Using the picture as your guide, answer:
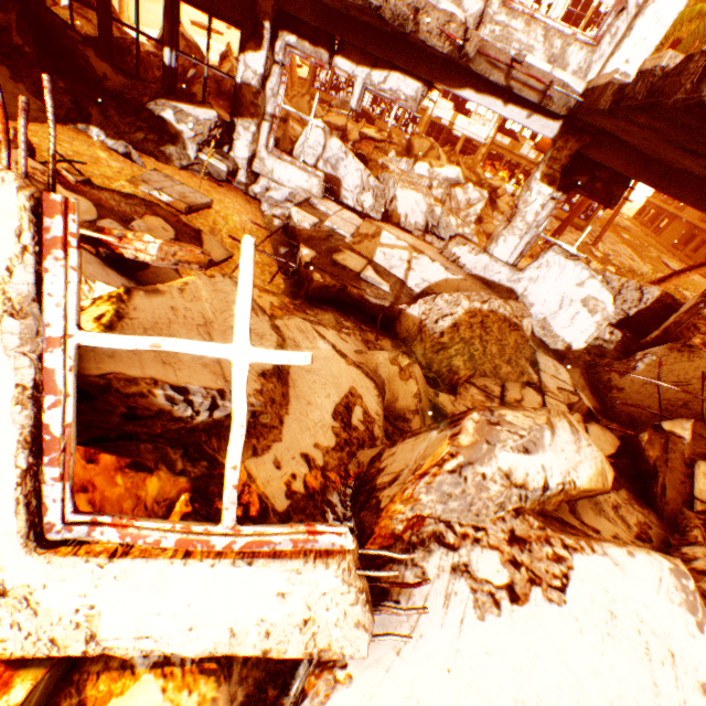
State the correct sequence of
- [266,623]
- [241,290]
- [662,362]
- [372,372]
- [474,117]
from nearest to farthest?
[241,290], [266,623], [372,372], [662,362], [474,117]

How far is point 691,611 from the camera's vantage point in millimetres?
1632

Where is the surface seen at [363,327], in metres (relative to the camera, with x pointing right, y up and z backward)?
(0.14, 0.34, -4.66)

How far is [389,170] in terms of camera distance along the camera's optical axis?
1234cm

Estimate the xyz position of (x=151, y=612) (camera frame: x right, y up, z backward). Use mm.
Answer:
(-772, -997, -1354)

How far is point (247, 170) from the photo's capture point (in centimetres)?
678

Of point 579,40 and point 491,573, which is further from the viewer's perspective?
point 579,40

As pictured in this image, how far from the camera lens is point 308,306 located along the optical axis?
15.2 ft

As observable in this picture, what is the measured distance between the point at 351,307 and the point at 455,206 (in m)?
10.8

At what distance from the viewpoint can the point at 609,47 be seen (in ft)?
14.9

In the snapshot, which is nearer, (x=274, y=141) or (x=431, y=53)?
(x=431, y=53)

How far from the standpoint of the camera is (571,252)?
19.5 feet

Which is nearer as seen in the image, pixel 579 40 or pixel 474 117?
pixel 579 40

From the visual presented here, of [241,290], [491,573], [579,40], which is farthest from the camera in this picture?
[579,40]

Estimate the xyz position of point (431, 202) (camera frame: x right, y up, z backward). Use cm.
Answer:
(180, 344, -806)

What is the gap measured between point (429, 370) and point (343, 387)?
1587 mm

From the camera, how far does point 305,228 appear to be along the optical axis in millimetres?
5680

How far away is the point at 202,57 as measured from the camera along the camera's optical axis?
11766 millimetres

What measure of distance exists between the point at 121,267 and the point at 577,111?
18.4 feet

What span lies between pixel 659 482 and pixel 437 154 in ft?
45.4

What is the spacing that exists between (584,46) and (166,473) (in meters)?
6.73

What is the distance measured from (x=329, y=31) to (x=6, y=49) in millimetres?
4614

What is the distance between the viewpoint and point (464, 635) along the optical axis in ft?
5.31
